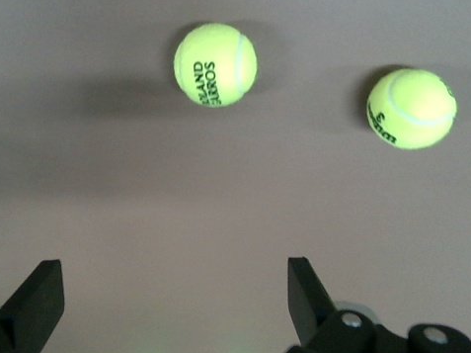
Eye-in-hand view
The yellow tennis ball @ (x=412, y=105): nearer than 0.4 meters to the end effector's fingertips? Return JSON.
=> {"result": true}
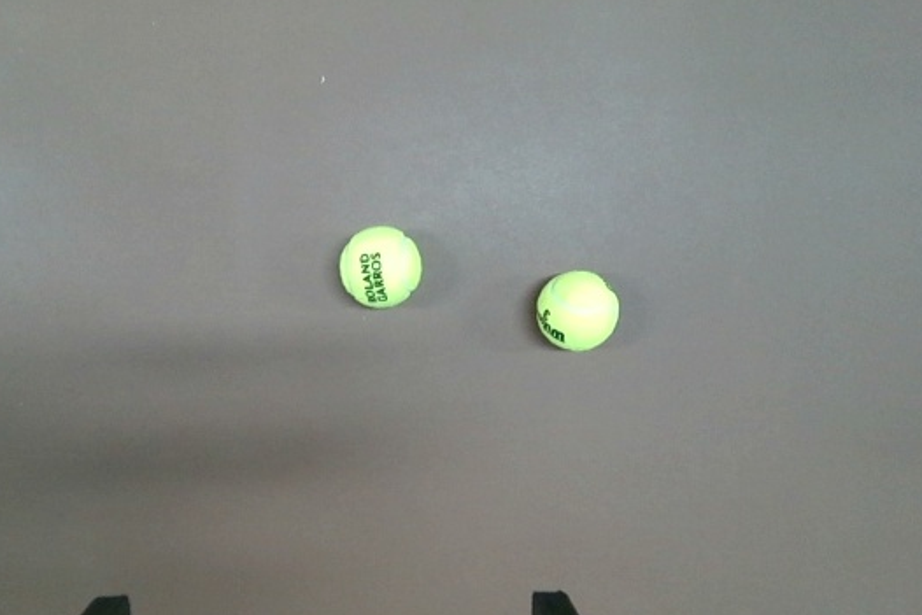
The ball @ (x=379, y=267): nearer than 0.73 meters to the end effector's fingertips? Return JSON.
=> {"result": true}
